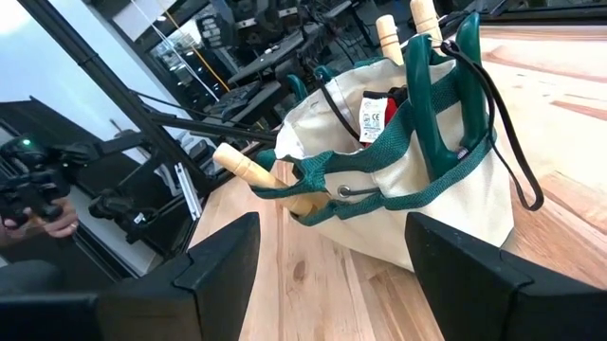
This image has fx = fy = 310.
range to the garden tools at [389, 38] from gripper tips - 24 cm
